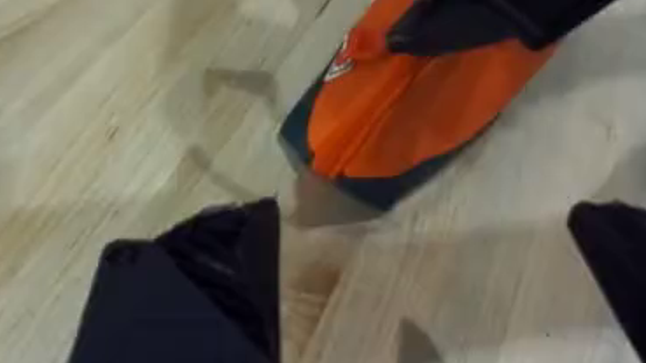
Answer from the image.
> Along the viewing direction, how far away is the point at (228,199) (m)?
It's roughly 0.342 m from the lens.
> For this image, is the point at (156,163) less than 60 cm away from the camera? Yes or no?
Yes
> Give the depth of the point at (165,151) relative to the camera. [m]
It's 0.347 m away.
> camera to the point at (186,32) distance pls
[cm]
The point at (186,32) sits about 39.3 cm away.
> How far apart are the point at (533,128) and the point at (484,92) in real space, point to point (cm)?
roughly 8.8 cm
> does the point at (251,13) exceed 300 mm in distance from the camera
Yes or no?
Yes
